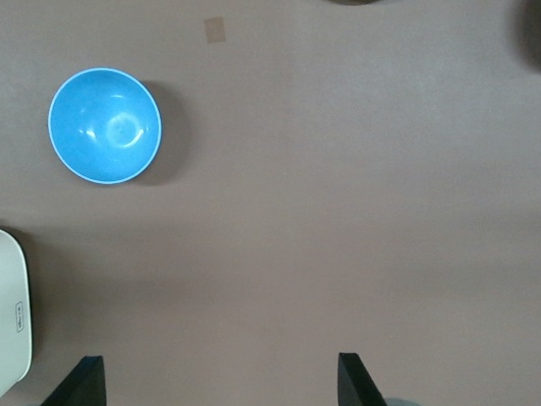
Which way must the blue bowl at pixel column 104, row 114 move, left or right in the image, to line up with the gripper? Answer: right
Which vertical direction in the image leads the gripper away from the blue bowl at pixel column 104, row 114? Answer: down
